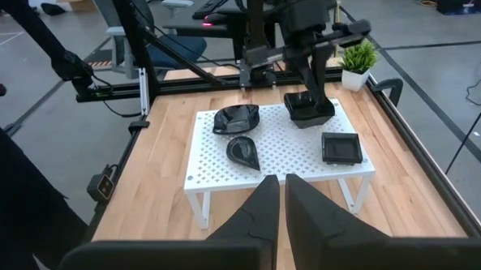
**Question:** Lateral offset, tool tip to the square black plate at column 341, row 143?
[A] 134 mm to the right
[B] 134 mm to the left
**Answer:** [A] 134 mm to the right

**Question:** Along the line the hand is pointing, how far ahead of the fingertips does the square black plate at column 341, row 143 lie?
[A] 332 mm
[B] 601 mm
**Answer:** [A] 332 mm

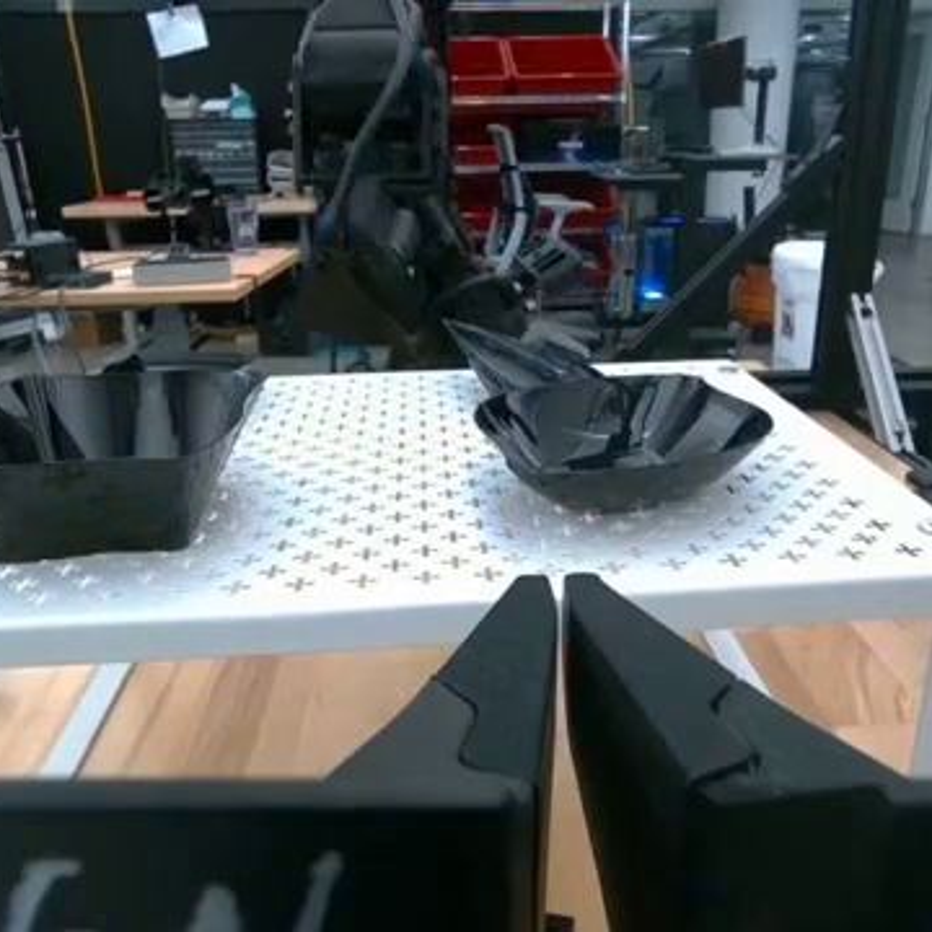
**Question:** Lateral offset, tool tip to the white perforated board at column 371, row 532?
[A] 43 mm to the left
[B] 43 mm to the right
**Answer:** [A] 43 mm to the left

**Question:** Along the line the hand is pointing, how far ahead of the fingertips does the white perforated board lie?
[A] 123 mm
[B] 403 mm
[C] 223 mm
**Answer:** [A] 123 mm

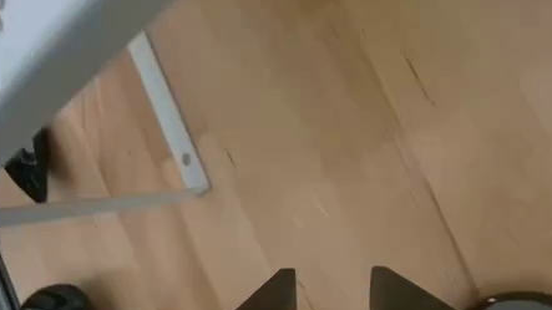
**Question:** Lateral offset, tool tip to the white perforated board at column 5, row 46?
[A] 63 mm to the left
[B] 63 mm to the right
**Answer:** [A] 63 mm to the left

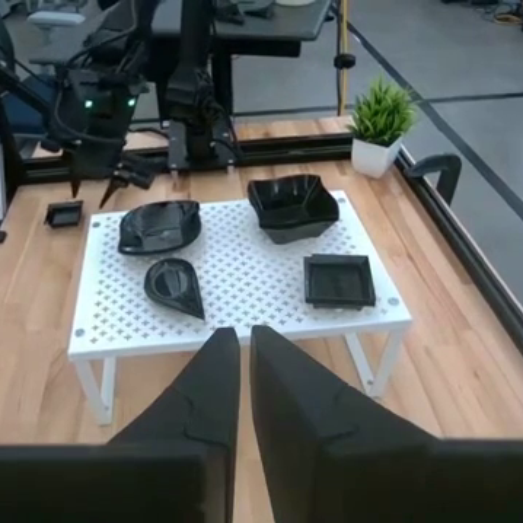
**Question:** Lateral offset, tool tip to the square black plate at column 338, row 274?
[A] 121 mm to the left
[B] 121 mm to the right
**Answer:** [B] 121 mm to the right

